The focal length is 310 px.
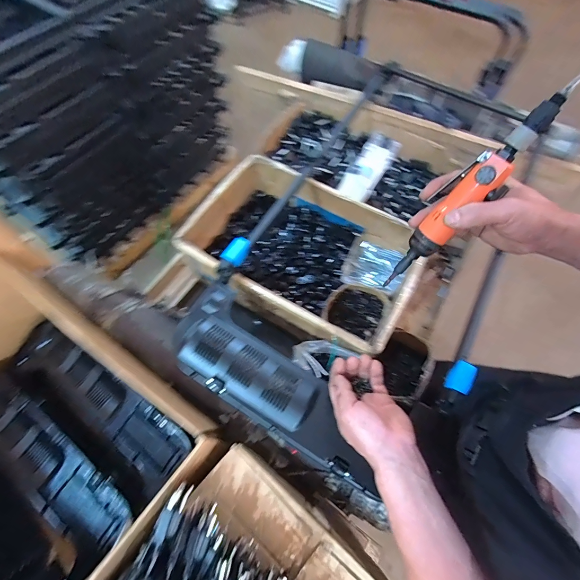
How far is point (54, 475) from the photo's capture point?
1.949 feet

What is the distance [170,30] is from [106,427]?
1808mm

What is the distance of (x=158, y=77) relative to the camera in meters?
1.719

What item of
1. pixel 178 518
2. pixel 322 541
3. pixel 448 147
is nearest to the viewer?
pixel 178 518

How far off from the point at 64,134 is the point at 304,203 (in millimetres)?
932

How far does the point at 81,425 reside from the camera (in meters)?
0.621

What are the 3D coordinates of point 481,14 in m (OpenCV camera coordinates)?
(0.484, -0.698, 0.779)

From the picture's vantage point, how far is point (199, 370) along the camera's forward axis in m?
0.530

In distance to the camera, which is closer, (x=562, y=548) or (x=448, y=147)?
(x=562, y=548)

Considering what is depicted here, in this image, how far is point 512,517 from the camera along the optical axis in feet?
1.033

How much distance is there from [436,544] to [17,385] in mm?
807

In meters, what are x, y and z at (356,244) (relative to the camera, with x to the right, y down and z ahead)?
(0.181, -0.126, 0.843)

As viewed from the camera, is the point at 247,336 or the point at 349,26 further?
the point at 349,26

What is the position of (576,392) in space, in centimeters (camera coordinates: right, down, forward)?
(29.1, 10.4, 31.2)

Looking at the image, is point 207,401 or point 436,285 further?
point 436,285

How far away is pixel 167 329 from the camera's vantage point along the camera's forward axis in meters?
0.606

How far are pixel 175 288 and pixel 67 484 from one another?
1.685 ft

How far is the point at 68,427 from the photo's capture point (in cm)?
62.0

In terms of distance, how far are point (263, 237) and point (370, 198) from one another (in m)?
0.342

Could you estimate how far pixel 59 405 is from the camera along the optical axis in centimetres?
64.3

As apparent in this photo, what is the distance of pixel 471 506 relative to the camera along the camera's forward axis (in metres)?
0.404

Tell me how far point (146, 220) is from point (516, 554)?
1.767 meters

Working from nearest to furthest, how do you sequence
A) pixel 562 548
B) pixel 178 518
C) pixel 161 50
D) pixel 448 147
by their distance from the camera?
pixel 562 548
pixel 178 518
pixel 448 147
pixel 161 50
